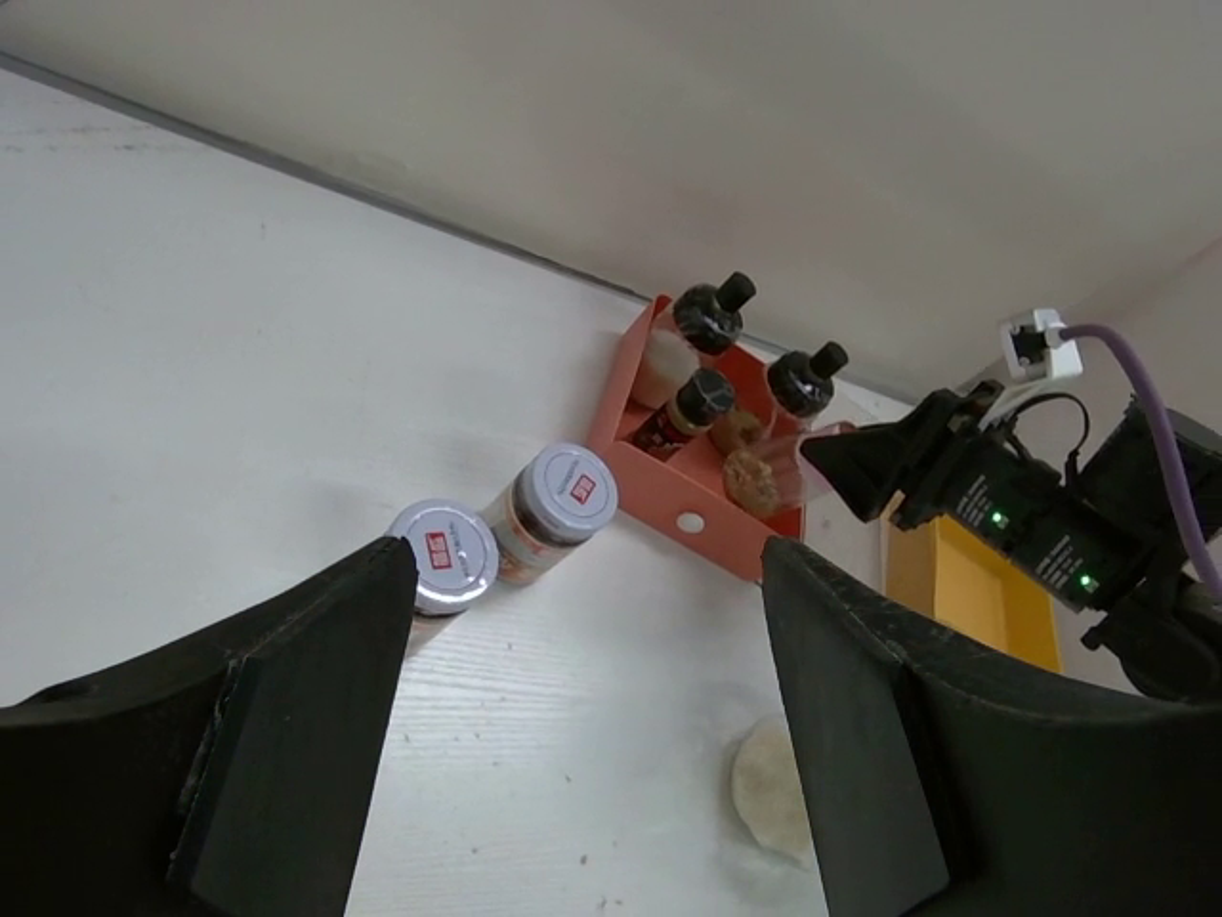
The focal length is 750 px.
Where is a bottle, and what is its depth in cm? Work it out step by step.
Pixel: (697, 325)
Opposite edges: (666, 310), (711, 362)
Span in the image = sqrt((711 - 666)^2 + (362 - 310)^2) = 69 px
True span ≈ 5.7 cm
Distance = focal length * true span / span in the image = 750 * 5.7 / 69 = 62.0 cm
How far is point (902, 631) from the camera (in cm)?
9.3
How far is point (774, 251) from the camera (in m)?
0.739
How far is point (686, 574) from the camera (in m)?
0.606
